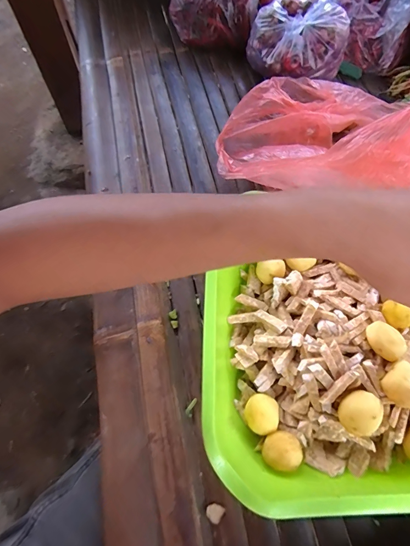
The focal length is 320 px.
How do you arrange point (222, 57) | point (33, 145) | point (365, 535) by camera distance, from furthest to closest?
point (33, 145) > point (222, 57) > point (365, 535)

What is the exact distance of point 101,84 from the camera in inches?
21.65

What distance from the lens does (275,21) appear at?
46.1 centimetres

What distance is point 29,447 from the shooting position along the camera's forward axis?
90.5 cm

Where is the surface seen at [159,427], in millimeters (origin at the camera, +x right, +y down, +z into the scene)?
(-45, 152, 350)

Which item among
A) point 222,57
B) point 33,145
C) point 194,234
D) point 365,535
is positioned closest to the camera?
point 194,234

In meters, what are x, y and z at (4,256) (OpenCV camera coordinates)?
(-0.123, -0.012, 0.207)

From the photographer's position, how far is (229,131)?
0.42 m

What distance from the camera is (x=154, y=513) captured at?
1.096 feet

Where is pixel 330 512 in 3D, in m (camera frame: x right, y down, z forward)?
(0.094, 0.176, 0.260)

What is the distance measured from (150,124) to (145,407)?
41.9 centimetres

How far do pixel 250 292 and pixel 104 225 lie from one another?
0.673ft

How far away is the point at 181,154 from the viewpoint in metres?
0.50

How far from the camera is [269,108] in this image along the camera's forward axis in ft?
1.35

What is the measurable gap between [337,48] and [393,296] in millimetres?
485

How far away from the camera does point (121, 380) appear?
0.38 m

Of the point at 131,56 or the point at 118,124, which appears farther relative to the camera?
the point at 131,56

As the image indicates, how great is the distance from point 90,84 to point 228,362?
53.4 cm

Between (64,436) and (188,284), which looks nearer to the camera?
(188,284)

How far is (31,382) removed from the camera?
959mm

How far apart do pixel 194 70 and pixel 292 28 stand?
0.20 metres

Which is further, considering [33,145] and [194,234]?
[33,145]

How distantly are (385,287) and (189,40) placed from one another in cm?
62.7
